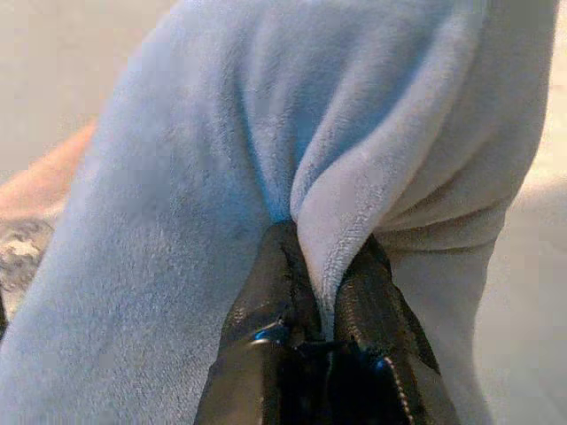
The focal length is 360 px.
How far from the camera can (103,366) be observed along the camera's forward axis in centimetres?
8.1

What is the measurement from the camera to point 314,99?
0.09m

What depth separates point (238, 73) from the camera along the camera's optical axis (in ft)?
0.30

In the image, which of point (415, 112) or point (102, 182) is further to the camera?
point (102, 182)

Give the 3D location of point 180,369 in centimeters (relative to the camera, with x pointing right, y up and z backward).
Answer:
(-2.3, -3.6, -8.2)

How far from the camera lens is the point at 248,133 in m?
0.10

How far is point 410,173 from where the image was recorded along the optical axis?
2.82 inches

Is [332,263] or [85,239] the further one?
[85,239]

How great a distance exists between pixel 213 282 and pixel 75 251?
0.04 metres

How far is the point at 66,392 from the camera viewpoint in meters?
0.08

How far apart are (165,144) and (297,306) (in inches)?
2.46

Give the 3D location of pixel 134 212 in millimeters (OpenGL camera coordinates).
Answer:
(-39, -1, -94)

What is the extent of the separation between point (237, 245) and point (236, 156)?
2.4 centimetres

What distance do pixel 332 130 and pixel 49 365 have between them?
3.27 inches

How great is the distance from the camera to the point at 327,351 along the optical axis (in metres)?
0.06

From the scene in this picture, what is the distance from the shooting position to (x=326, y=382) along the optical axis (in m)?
0.06

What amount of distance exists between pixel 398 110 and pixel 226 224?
0.05m

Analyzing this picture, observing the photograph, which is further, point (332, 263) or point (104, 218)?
point (104, 218)

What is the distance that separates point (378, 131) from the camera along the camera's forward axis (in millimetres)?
75

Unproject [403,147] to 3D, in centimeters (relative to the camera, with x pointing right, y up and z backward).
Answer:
(2.4, 1.2, -7.1)
